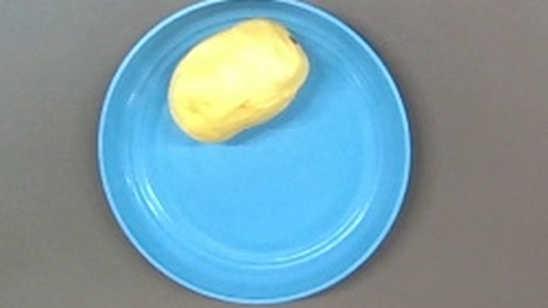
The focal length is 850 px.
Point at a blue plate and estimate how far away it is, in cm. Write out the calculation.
Pixel: (265, 217)
Edge pixels: (99, 148), (409, 148)
Size in the image = 409 − 99 = 310 px
True size ≈ 20.0 cm
Depth = focal length × true size / size in the image = 850 × 20.0 / 310 = 54.8 cm
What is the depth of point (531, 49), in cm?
54.6
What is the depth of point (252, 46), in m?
0.51
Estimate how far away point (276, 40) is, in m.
0.51
